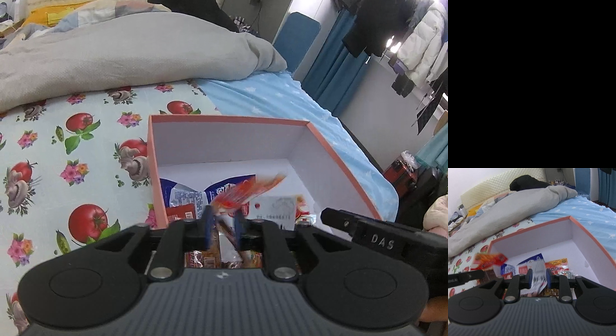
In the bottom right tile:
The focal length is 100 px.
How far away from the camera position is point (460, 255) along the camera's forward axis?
60.0cm

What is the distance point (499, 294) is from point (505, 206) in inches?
31.00

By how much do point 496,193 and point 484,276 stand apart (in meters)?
1.91

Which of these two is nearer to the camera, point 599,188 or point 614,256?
point 614,256

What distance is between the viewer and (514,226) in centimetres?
63.1

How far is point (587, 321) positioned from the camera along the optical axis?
0.04 metres

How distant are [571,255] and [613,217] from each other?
0.46 metres

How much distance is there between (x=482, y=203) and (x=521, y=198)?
1341 millimetres

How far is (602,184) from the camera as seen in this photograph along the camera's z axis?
128.3cm

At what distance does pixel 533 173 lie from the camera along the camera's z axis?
1410mm

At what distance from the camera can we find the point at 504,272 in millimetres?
356

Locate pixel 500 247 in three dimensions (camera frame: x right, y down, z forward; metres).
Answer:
(-0.132, -0.018, 0.382)

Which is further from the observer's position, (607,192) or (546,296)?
(607,192)

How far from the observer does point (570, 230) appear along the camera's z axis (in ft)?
1.20

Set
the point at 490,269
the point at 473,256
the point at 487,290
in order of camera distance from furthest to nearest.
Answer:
the point at 473,256, the point at 490,269, the point at 487,290

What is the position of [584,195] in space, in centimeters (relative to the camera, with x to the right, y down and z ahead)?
(84.3, -91.6, 117.5)

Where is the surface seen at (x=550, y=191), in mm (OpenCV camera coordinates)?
(151, -511, 678)

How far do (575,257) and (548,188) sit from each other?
67.0 cm

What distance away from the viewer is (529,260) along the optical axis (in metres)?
0.35

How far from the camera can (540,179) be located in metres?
1.53

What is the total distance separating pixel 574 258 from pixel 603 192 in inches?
87.56

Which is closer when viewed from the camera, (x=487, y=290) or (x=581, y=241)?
(x=487, y=290)

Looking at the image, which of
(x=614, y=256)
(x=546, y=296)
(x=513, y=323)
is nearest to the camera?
(x=513, y=323)
